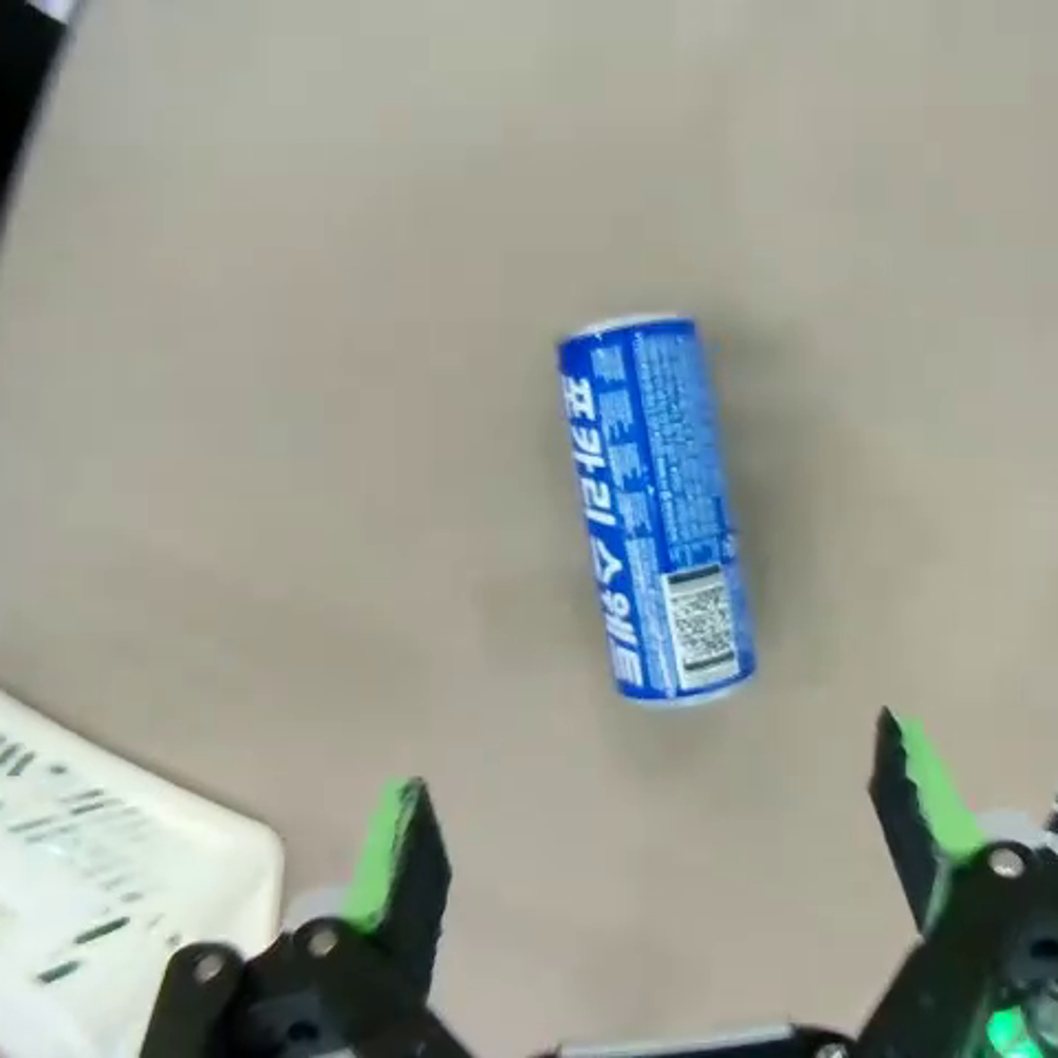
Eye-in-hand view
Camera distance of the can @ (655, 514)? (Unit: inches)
10.3 in.
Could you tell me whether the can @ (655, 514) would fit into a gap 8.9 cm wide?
Yep.
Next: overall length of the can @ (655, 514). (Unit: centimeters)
13.0 cm.
